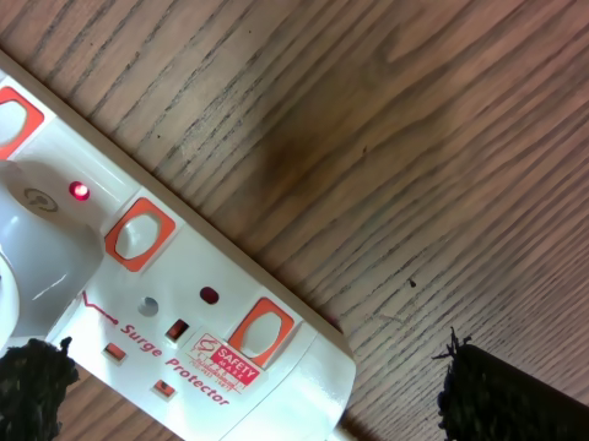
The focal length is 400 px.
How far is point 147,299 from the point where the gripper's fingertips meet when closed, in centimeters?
5.7

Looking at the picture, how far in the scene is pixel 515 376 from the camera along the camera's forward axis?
78 millimetres

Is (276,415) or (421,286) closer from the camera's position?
(276,415)

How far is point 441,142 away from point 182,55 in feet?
0.331

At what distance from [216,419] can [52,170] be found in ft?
0.347

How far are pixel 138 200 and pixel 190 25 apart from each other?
0.213 ft

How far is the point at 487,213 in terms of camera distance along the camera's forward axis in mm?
163

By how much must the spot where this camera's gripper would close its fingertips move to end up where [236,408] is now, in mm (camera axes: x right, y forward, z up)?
(-13, 51, -35)

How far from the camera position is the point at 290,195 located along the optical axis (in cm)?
15.4

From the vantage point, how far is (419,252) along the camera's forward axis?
0.165 metres

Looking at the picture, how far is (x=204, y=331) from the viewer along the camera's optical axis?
0.137m

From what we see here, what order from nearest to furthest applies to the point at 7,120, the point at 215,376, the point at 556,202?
the point at 7,120, the point at 215,376, the point at 556,202

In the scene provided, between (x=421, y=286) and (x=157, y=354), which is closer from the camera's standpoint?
(x=157, y=354)

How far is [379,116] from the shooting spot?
0.150 metres

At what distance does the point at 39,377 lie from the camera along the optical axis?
0.259 feet

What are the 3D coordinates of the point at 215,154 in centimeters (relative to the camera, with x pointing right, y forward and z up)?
(-3.0, 14.9, 2.5)

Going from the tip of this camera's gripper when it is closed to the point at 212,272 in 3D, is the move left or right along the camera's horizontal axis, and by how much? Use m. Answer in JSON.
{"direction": "left", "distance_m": 0.020}

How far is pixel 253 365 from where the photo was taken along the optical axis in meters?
0.142

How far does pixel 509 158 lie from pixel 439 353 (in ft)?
0.280

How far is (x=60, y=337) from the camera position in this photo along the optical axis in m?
0.134

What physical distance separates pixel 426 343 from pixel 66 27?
0.616 feet

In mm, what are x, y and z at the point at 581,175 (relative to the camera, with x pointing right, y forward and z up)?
(110, 162, 17)

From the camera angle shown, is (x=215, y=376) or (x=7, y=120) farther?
(x=215, y=376)

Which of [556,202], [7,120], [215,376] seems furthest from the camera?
[556,202]

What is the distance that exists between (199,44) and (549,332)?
0.184 metres

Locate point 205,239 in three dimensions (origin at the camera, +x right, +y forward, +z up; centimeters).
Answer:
(-3.1, 13.6, -0.7)

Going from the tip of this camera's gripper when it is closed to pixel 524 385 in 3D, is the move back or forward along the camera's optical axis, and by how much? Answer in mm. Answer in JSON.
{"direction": "back", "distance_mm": 19}
